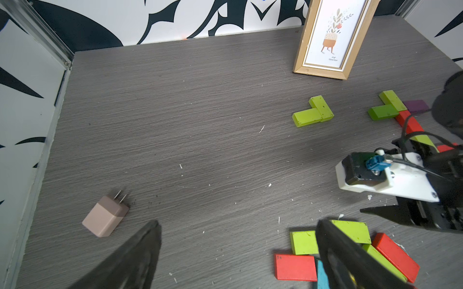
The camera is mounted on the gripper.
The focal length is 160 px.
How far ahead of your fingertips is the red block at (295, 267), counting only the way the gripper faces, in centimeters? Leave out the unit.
7.1
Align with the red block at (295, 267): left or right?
right
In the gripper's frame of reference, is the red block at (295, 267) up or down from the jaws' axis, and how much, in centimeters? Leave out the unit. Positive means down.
18.1
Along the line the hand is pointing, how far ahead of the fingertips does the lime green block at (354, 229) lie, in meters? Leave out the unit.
0.111
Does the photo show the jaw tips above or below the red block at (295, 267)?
above
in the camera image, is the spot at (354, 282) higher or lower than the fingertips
lower
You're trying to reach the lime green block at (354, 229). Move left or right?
right
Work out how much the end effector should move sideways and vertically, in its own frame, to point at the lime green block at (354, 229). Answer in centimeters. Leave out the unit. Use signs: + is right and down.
19.4, 15.6
